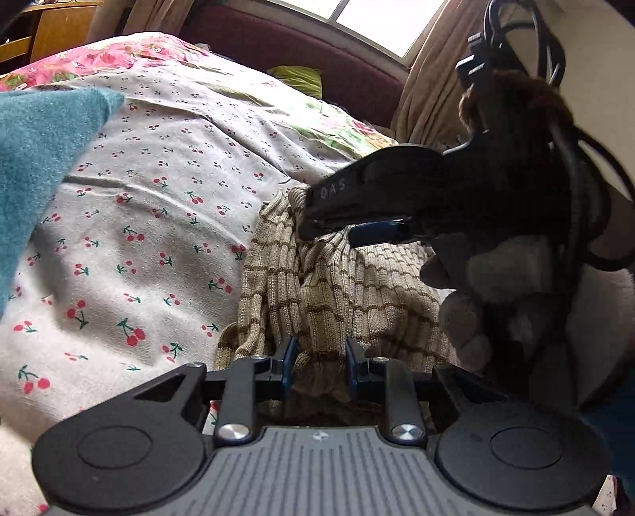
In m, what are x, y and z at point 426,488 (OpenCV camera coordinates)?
(0.020, 0.040, 0.042)

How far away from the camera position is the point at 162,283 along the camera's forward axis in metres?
0.187

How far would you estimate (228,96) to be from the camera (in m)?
0.499

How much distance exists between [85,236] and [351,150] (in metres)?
0.532

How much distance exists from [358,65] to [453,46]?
71.3 centimetres

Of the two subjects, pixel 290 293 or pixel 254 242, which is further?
pixel 254 242

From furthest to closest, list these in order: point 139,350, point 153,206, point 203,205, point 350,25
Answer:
point 350,25 → point 203,205 → point 153,206 → point 139,350

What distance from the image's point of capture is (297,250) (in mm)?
214

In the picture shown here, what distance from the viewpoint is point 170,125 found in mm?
300

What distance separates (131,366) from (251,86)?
857 millimetres

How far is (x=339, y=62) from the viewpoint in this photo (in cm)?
165.3

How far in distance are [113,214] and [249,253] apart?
118mm

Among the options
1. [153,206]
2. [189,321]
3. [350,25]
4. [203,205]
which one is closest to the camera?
[189,321]

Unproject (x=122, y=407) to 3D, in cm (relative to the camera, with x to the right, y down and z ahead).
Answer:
(-5.2, 3.4, 5.9)

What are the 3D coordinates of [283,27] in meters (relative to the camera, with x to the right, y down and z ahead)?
(-0.249, -1.694, 1.478)

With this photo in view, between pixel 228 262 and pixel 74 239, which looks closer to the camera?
pixel 74 239

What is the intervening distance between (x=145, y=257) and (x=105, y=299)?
5.2 cm

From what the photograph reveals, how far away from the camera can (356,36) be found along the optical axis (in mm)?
1647

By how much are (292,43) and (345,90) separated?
1.679 ft

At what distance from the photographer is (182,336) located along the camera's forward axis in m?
0.167

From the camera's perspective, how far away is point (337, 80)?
1.716m

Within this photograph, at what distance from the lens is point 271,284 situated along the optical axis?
19.1 cm
